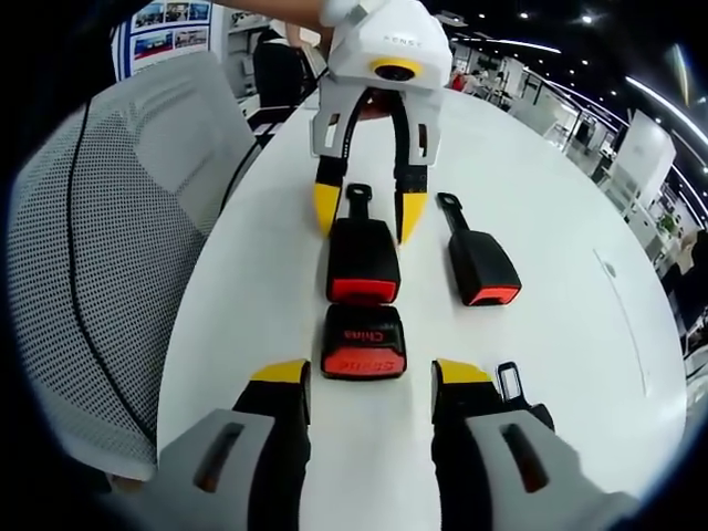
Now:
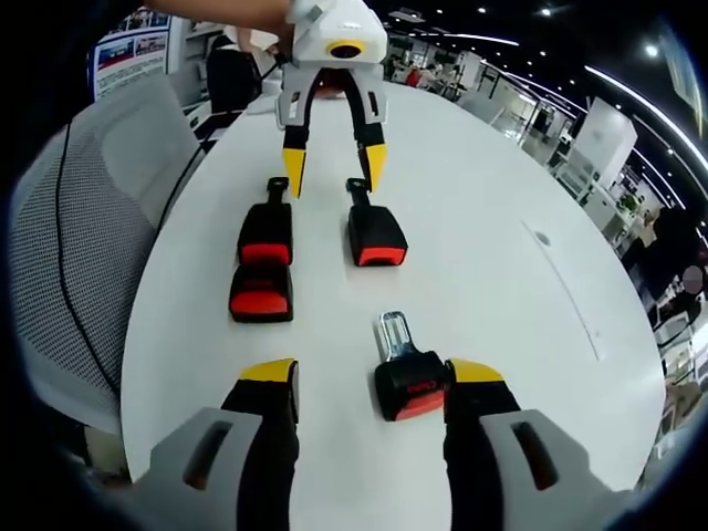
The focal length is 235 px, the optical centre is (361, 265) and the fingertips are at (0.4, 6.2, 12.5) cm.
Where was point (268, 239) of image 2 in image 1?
[367, 266]
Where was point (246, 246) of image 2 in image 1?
[338, 278]
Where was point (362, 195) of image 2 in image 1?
[458, 216]
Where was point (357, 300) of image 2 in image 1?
[465, 345]
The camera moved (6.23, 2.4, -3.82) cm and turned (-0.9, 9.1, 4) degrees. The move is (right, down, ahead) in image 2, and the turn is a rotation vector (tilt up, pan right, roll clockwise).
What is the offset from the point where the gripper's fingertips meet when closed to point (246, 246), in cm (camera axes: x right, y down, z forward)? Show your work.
Match in image 1: (338, 278)
Lens distortion: too large to triangulate
Depth ≈ 18.3 cm
Right of the camera ≈ -9.8 cm
Down from the camera ≈ -1.6 cm
Offset = (right, down, depth) - fingertips = (-9.8, -1.6, 18.3) - (0.4, 6.2, 12.5) = (-10.2, -7.8, 5.8) cm
Is that point where the fingertips would close? no
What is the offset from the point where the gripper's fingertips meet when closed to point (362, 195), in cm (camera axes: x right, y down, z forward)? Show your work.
Match in image 1: (458, 216)
Lens distortion: too large to triangulate
Depth ≈ 28.8 cm
Right of the camera ≈ 0.1 cm
Down from the camera ≈ -8.8 cm
Offset = (right, down, depth) - fingertips = (0.1, -8.8, 28.8) - (0.4, 6.2, 12.5) = (-0.3, -15.0, 16.3) cm
Is that point where the fingertips would close? no
